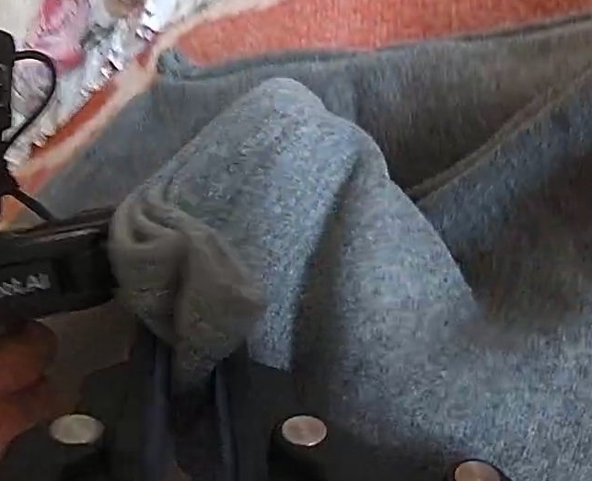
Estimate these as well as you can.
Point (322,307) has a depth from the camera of 0.119 m.
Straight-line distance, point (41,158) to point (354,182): 0.439 m.
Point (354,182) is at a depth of 0.129 m.
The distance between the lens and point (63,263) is 0.123 m.
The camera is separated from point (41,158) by 0.485 m.
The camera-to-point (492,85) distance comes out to 0.156 m.
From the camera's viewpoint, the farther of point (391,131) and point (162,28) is point (162,28).
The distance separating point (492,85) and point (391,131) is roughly 0.038 m.
